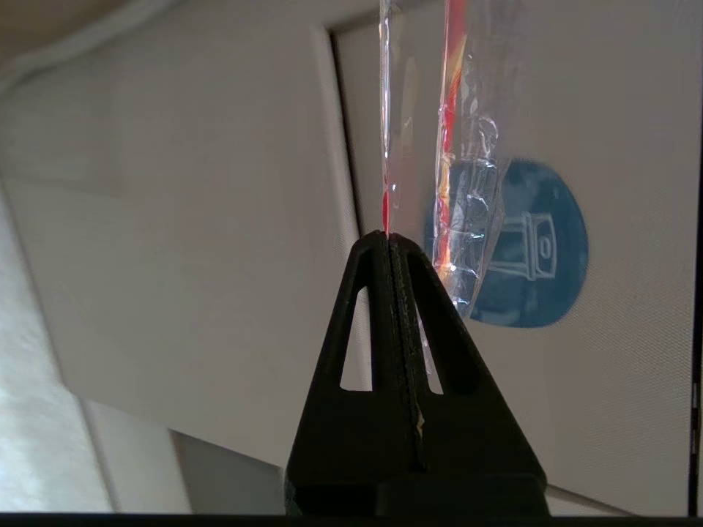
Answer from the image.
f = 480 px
### I'd like the distance from the camera to the round blue sticker near (534, 249). Answer in centimeters.
Around 25.6 cm.

### What is the distance between the camera and pixel (643, 24)? Answer in centimeters.
Around 19.2 cm.

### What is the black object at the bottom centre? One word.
Gripper

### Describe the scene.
A black gripper pinches a clear, crinkly piece of plastic with red and yellow markings. Behind it are pale, flat panels, one with a round blue sticker showing a white icon. The view appears tilted, with a brighter area at the lower left.

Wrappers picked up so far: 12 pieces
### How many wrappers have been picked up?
12 pieces

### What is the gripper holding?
A clear plastic wrapper

